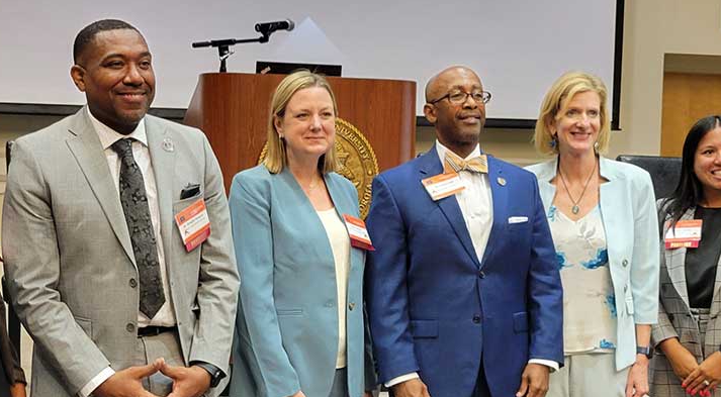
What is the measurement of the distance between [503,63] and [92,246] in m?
4.35

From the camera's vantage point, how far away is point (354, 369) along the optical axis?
2303 millimetres

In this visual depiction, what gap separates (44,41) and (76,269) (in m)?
3.44

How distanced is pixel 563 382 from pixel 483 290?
0.40 m

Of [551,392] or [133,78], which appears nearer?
[133,78]

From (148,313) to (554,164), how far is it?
1.27 metres

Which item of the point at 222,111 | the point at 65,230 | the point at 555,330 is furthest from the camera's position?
the point at 222,111

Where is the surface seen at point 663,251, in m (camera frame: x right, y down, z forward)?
(0.90, 0.16, 2.71)

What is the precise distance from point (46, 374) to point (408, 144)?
5.33 feet

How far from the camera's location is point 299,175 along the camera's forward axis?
7.73 ft

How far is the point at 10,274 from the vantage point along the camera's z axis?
201 cm

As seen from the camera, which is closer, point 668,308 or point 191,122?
point 668,308

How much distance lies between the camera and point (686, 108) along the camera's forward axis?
6.80m

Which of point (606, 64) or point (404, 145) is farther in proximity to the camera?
point (606, 64)

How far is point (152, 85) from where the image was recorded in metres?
2.17

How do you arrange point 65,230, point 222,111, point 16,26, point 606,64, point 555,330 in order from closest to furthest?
point 65,230, point 555,330, point 222,111, point 16,26, point 606,64

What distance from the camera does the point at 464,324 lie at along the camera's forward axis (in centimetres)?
236

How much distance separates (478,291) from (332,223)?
1.38 ft

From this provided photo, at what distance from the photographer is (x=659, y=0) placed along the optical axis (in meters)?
6.34

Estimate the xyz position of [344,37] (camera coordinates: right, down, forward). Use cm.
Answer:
(-10, -100, 569)

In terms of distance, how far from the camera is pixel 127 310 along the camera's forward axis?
2039 millimetres

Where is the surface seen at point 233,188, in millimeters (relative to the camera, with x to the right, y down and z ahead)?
(-325, -25, 2335)

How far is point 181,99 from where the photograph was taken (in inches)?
212
